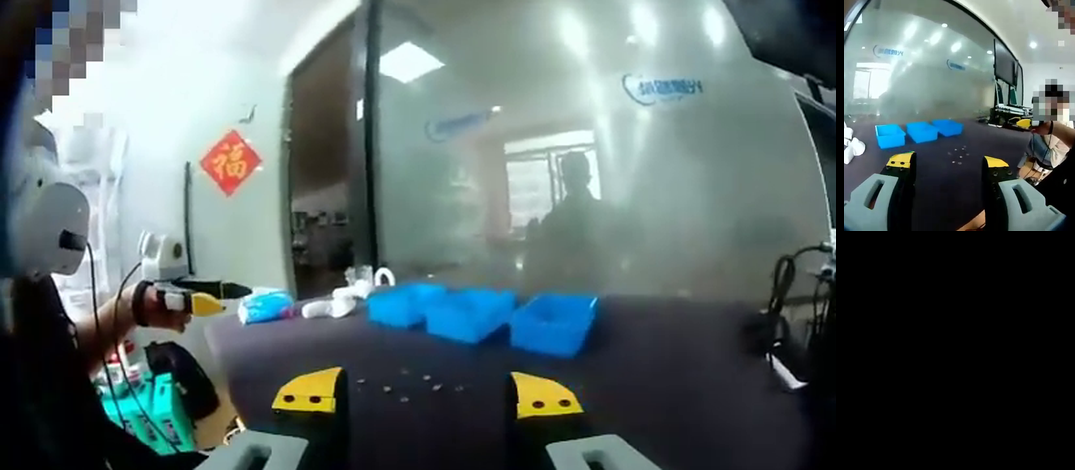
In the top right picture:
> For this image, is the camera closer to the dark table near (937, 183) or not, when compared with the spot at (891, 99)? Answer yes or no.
yes
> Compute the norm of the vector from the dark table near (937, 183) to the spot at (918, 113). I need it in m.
approximately 0.627 m
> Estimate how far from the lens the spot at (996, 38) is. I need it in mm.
approximately 1495 mm
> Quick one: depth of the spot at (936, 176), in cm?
approximately 22.5 cm
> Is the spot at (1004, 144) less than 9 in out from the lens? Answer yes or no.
no
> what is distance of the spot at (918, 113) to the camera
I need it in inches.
approximately 29.1 in
